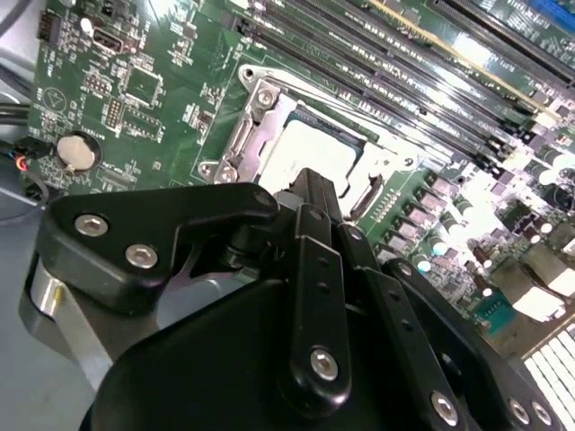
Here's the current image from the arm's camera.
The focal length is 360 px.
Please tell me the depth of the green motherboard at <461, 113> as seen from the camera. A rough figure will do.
17 cm
